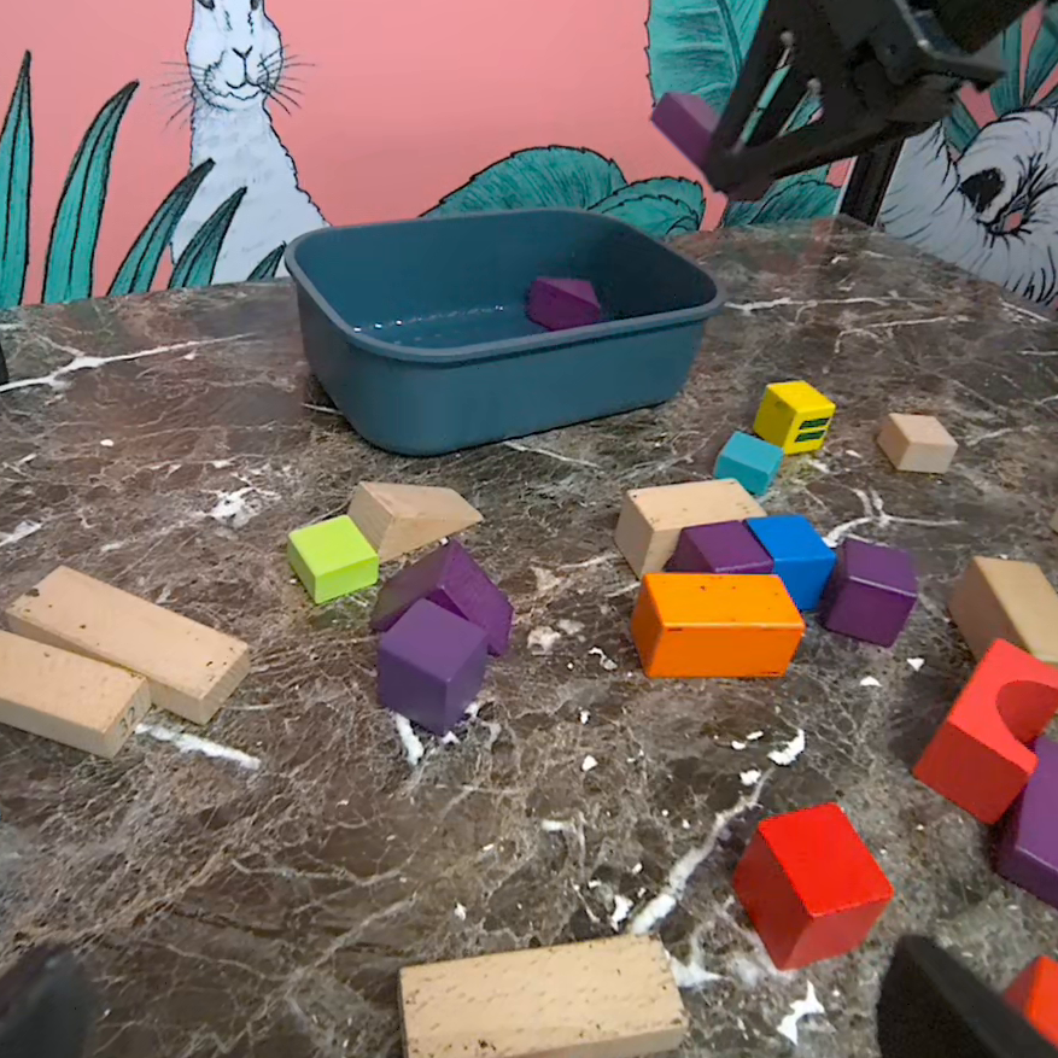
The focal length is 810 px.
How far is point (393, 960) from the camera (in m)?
0.232
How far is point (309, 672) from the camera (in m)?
0.311
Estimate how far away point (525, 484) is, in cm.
41.8
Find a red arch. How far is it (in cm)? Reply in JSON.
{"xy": [989, 728], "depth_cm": 28.3}
